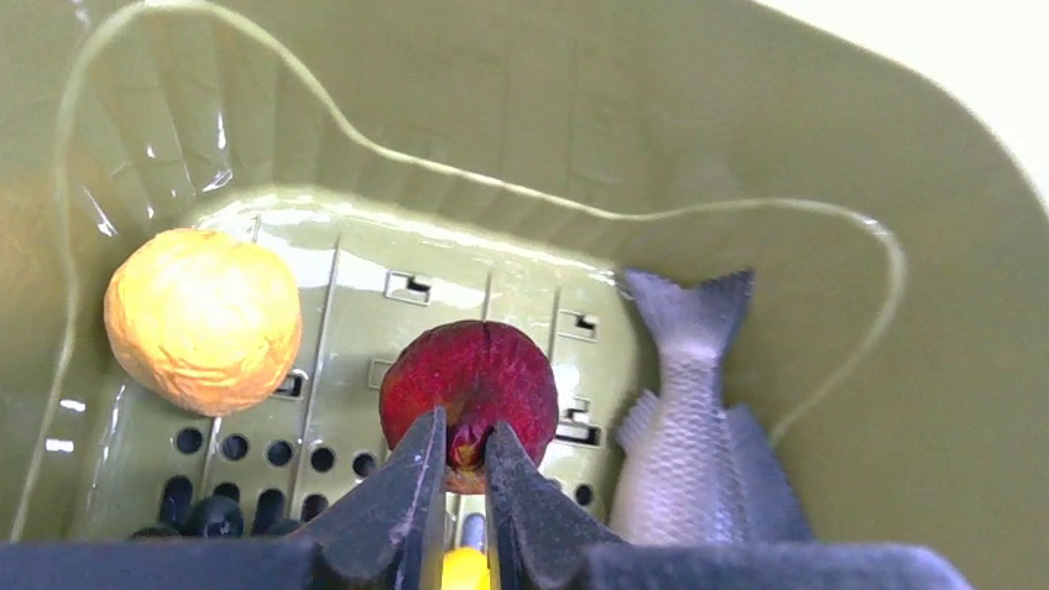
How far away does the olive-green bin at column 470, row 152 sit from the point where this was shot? 215 mm
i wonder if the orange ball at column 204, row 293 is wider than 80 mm no
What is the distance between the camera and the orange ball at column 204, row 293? 176 mm
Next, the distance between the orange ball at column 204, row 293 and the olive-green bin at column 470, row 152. 99 mm
